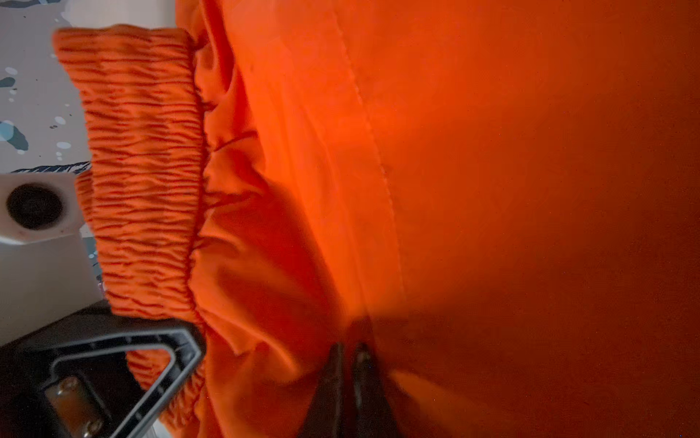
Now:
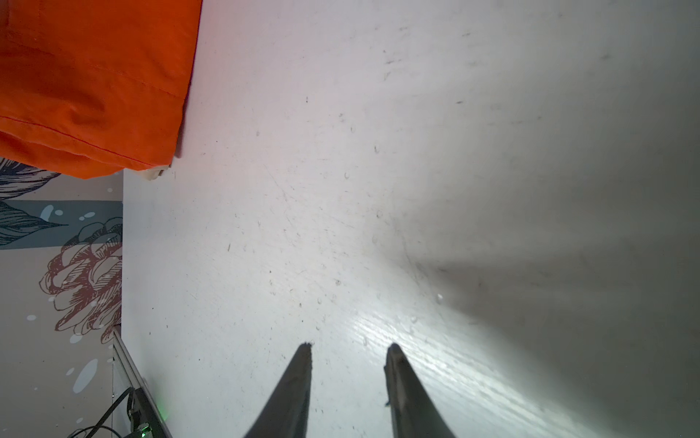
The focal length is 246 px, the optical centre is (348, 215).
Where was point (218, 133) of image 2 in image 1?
hidden
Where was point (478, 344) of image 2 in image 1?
out of view
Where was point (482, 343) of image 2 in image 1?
out of view
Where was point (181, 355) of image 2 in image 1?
out of view
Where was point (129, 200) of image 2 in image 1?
hidden
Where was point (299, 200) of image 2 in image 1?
hidden
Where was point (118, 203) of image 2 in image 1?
hidden
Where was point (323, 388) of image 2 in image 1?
out of view
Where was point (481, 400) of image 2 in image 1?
out of view
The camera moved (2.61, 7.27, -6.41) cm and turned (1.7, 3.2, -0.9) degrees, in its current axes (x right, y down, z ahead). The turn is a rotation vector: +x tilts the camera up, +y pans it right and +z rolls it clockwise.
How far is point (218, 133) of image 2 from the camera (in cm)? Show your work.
In image 1: hidden, so can't triangulate
Estimated depth: about 24.6 cm
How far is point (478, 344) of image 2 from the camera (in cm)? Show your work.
In image 1: out of view, so can't triangulate
Estimated depth: about 10.6 cm
